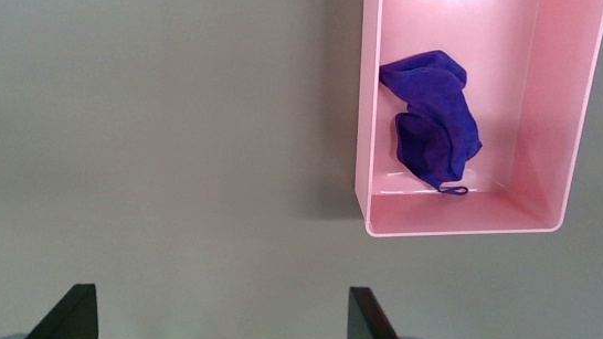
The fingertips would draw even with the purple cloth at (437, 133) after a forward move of 36 cm.
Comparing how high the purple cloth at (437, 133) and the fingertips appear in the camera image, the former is higher.
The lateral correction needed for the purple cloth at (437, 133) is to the right.
